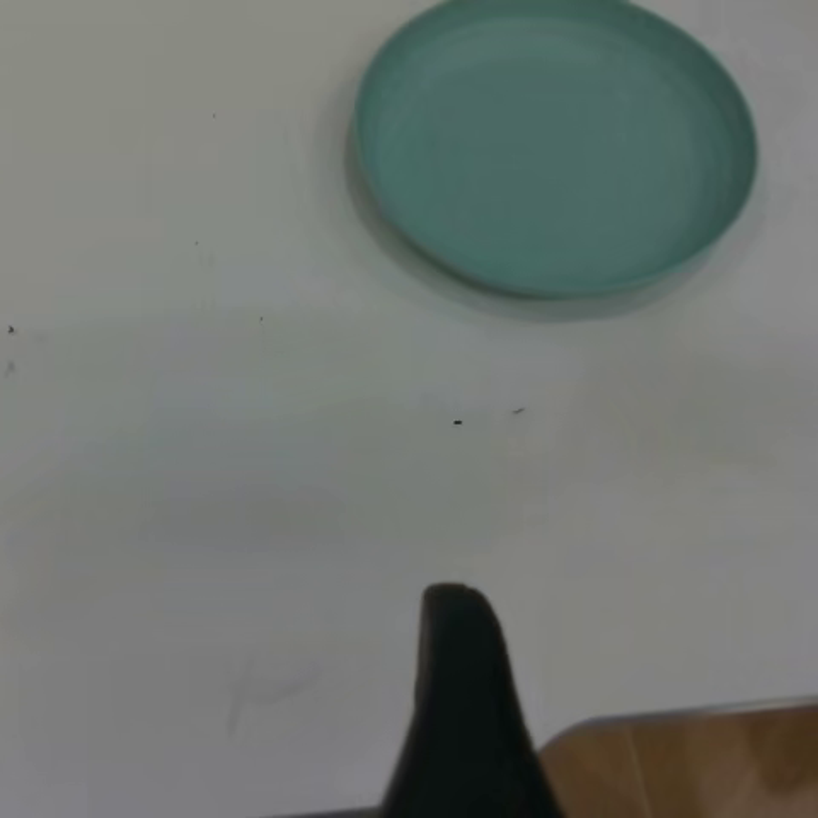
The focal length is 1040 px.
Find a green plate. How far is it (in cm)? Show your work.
Position in the image: (558, 145)
Endpoints: (357, 148), (755, 148)
Size in pixels = 755 - 357 = 398 px
Actual size ≈ 19.5 cm
Depth = focal length × actual size / size in pixels = 1040 × 19.5 / 398 = 51.0 cm
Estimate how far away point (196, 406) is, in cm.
47.1
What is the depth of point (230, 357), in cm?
48.3
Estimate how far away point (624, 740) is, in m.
0.410
